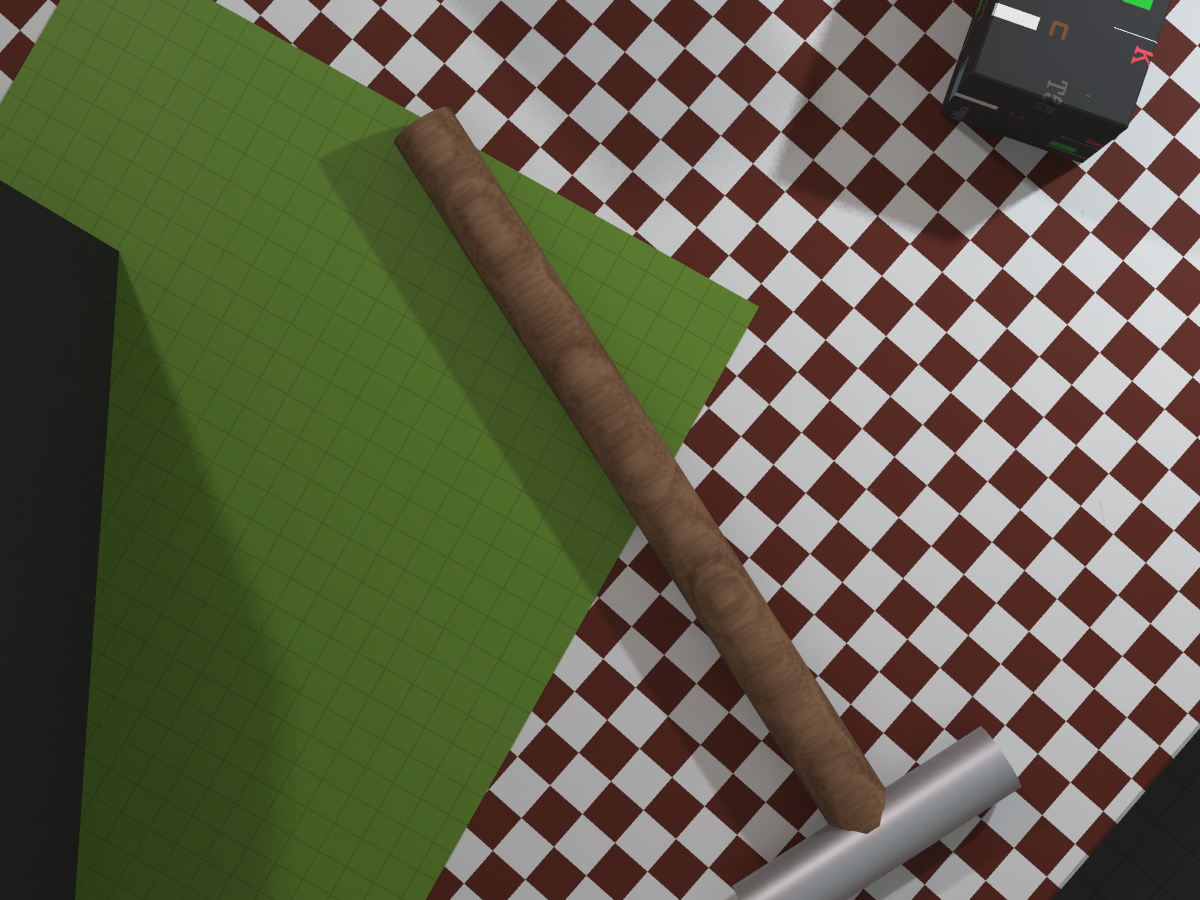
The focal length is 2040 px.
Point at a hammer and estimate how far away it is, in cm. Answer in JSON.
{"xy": [704, 559], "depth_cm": 75.1}
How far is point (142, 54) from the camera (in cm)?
78.4
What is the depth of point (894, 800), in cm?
75.0
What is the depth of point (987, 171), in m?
0.78
